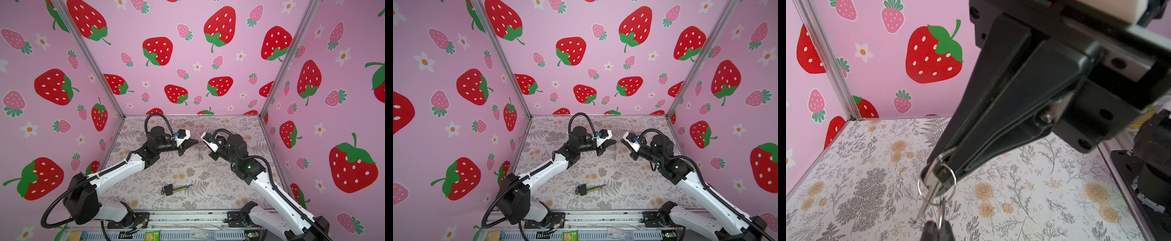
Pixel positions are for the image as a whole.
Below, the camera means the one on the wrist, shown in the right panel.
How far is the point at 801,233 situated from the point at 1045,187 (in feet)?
1.64

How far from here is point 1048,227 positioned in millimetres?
418

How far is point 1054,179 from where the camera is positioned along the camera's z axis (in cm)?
49.0

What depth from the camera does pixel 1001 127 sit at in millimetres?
106

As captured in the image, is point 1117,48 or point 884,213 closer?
point 1117,48

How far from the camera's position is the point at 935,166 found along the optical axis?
107 mm

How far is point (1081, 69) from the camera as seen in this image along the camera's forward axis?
100 mm

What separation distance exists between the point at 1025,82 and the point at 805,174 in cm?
68.9

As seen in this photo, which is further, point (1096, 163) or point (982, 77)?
point (1096, 163)

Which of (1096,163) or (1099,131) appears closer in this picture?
(1099,131)

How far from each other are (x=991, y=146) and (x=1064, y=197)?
1.252ft

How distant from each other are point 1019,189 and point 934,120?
1.034ft

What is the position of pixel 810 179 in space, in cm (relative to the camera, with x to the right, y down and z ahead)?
(-43.7, 14.6, 52.5)

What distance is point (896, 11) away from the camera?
56.5 centimetres

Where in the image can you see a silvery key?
(926, 196)

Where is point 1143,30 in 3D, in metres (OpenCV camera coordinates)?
(0.068, -0.036, 0.107)

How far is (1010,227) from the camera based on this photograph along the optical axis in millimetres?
420

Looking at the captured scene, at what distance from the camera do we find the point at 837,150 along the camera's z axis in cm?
60.1
